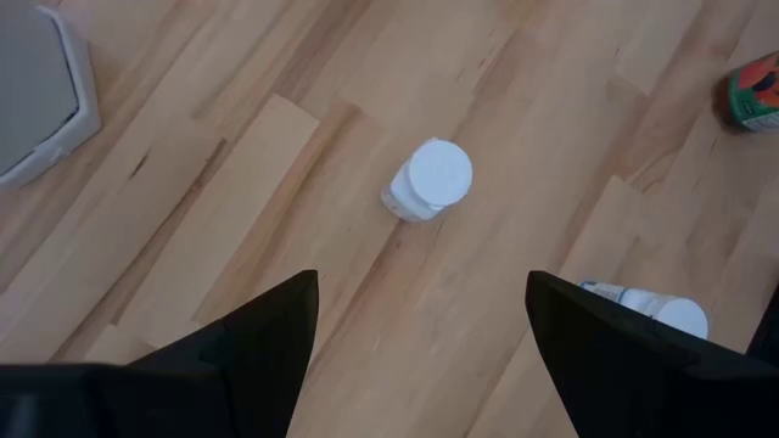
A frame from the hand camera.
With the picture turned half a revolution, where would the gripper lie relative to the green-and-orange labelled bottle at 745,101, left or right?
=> right
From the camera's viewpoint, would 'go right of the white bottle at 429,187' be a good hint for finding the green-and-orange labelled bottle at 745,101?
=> yes
